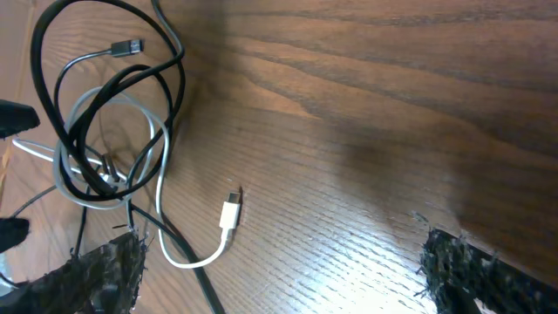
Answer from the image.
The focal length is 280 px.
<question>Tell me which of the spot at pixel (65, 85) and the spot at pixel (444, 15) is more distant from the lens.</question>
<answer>spot at pixel (65, 85)</answer>
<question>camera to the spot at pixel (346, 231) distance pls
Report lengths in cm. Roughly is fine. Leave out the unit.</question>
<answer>14</answer>
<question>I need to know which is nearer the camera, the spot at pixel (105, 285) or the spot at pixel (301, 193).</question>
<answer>spot at pixel (105, 285)</answer>
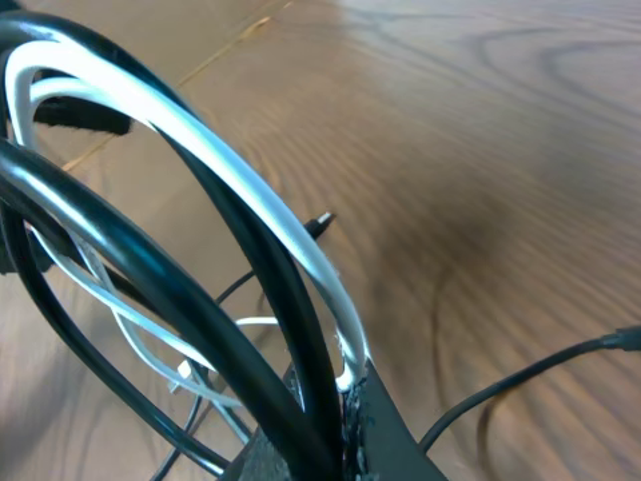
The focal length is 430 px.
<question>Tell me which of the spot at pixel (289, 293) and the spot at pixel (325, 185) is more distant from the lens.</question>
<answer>spot at pixel (325, 185)</answer>
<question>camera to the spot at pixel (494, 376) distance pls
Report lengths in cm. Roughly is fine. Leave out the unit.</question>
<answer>22</answer>
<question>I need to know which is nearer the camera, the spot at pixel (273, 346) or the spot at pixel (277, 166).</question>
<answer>spot at pixel (273, 346)</answer>
